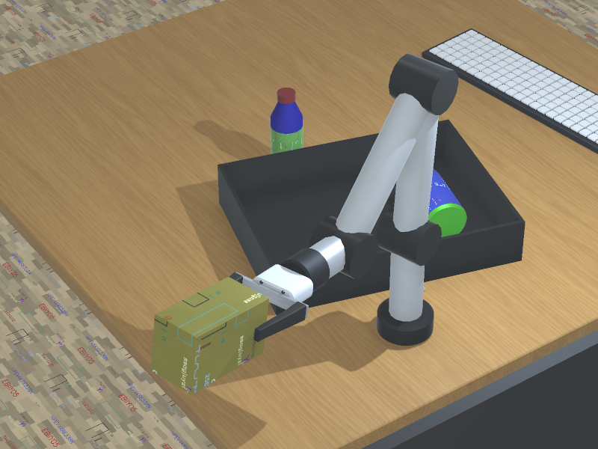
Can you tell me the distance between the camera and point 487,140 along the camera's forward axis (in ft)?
9.221

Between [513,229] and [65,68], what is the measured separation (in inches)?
37.56

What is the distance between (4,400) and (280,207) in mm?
915

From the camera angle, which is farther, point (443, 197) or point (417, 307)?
point (443, 197)

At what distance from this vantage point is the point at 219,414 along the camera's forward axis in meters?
2.274

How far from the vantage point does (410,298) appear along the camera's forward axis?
2351mm

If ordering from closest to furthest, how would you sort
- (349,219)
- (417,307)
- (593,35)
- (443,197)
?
(349,219) → (417,307) → (443,197) → (593,35)

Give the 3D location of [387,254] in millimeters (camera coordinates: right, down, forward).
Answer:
(132, 45, 2447)

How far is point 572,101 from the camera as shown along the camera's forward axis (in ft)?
9.435

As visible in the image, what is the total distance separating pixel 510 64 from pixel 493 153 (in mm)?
270

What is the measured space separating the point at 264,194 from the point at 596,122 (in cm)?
59.8

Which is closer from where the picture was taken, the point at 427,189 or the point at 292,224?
the point at 427,189

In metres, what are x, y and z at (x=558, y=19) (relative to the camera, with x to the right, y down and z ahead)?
(0.705, -0.558, 4.468)

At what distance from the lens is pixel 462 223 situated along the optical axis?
8.408 feet

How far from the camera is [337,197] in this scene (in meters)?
2.676

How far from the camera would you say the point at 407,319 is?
2.374 metres

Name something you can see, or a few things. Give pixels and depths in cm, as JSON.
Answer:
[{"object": "bottle", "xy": [286, 123], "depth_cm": 265.4}]

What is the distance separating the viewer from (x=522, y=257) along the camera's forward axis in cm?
255.1
